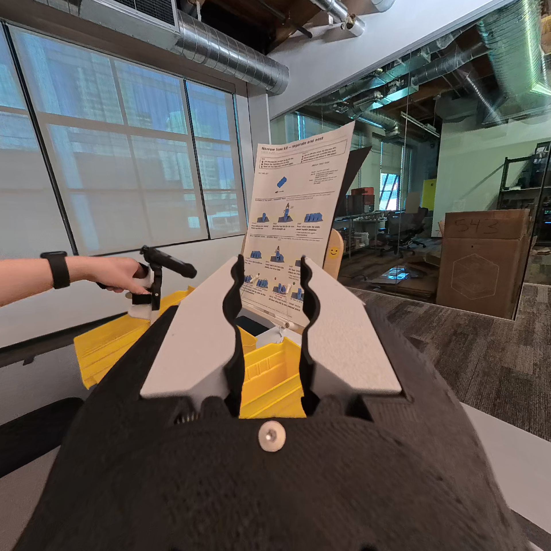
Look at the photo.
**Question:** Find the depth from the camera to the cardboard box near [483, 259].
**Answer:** Its depth is about 2.07 m.

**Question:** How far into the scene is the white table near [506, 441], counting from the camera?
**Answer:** Around 0.37 m.

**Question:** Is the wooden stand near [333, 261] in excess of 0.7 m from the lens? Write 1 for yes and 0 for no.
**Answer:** 0

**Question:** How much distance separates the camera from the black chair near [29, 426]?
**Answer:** It's 0.44 m away.

